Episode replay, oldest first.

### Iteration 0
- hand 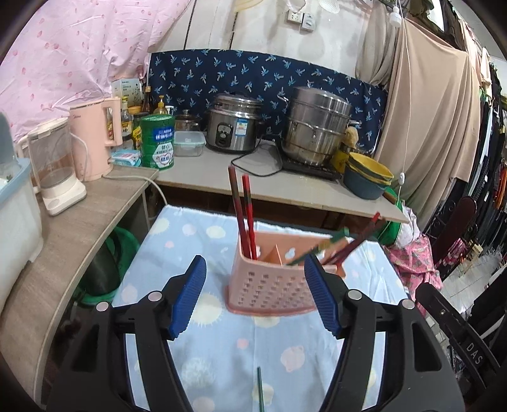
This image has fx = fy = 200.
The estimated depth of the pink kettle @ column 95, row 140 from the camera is 40.8 cm.
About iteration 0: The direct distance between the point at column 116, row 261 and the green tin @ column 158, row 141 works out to 44.7 cm.
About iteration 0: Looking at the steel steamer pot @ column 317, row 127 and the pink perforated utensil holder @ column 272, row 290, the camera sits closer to the pink perforated utensil holder.

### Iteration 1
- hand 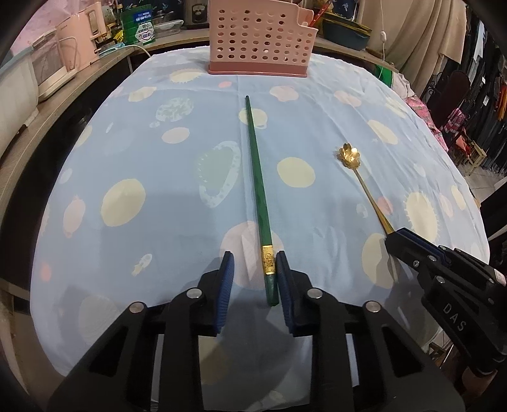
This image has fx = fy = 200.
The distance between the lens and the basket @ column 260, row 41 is 23.4 cm.
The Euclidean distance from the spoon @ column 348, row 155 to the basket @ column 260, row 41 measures 23.9 cm.
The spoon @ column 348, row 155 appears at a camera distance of 17.5 cm.
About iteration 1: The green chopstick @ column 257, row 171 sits 16.4 cm from the camera.
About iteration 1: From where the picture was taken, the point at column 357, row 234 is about 14.1 cm away.
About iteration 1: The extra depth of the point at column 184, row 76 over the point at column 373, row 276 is 14.2 cm.
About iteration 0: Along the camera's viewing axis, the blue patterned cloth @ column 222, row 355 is 23.1 cm out.
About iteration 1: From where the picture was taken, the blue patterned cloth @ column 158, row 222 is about 13.4 cm away.
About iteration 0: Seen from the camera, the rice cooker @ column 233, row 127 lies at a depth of 78.0 cm.
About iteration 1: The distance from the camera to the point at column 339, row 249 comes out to 13.4 cm.
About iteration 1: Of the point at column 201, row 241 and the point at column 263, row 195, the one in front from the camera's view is the point at column 201, row 241.
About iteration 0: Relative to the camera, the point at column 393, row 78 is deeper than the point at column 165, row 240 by 33.4 cm.
